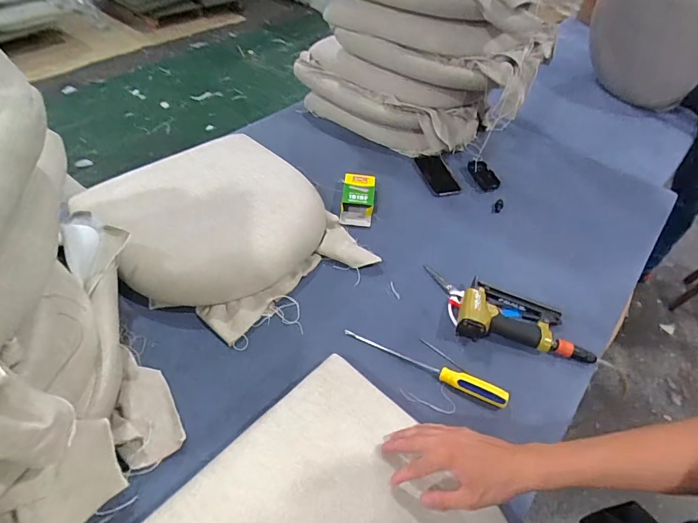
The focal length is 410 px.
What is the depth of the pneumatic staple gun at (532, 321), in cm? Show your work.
Edge pixels: (453, 313), (597, 357)
Physical size across the line of sight ≈ 28.9 cm
Size in pixels = √((597 - 453)² + (357 - 313)²) = 151 px
Distance = focal length × physical size / size in pixels = 410 × 28.9 / 151 = 78.5 cm
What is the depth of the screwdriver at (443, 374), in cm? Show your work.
Edge pixels: (344, 333), (508, 402)
Physical size across the line of sight ≈ 31.2 cm
Size in pixels = √((508 - 344)² + (402 - 333)²) = 178 px
Distance = focal length × physical size / size in pixels = 410 × 31.2 / 178 = 71.9 cm
